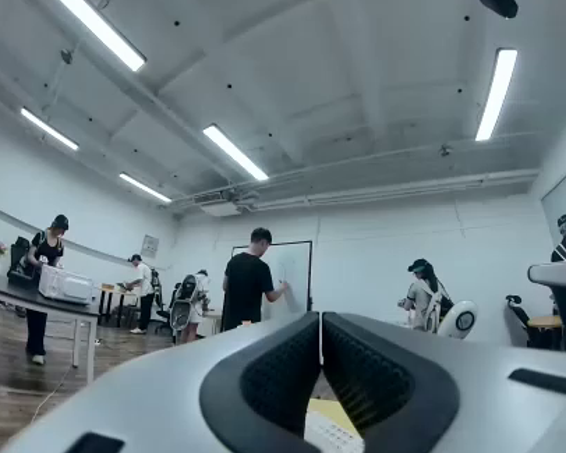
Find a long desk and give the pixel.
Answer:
(13, 293)

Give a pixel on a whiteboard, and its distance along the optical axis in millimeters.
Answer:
[297,271], 2199 millimeters

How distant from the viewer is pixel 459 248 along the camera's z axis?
2.61 m

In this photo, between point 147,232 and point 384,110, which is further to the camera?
point 147,232

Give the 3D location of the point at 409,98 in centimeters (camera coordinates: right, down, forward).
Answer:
(187.4, -198.0, 251.2)

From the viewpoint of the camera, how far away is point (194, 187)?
5.42 meters

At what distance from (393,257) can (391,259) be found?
2.63 inches

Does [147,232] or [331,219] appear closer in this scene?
[331,219]

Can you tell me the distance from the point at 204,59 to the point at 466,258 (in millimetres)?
4719

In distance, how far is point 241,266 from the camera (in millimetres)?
1883

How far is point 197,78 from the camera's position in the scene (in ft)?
8.63

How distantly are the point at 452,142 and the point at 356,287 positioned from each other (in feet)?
8.86

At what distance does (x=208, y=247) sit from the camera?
5591 millimetres

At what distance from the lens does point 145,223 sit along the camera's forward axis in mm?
5583

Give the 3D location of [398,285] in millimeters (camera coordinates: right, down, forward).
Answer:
(1801, 968, 2986)

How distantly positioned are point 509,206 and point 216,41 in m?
5.01

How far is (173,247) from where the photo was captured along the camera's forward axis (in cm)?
642.3

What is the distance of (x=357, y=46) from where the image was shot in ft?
6.55

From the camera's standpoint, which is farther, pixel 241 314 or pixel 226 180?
pixel 226 180
